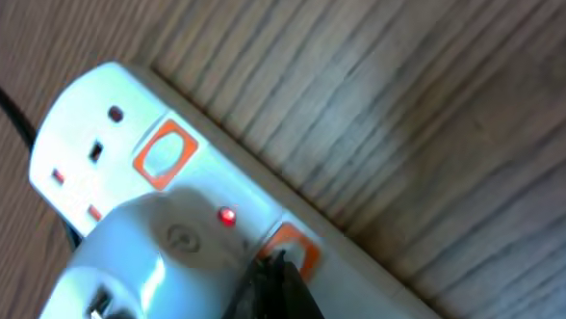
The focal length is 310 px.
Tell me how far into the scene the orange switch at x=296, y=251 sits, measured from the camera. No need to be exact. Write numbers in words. ten centimetres
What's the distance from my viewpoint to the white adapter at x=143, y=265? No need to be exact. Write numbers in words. seven centimetres
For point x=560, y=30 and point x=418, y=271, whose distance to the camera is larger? point x=418, y=271
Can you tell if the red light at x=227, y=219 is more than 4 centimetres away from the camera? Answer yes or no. yes
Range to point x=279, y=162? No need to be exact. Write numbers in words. twelve centimetres
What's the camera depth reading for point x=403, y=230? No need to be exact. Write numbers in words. eleven centimetres
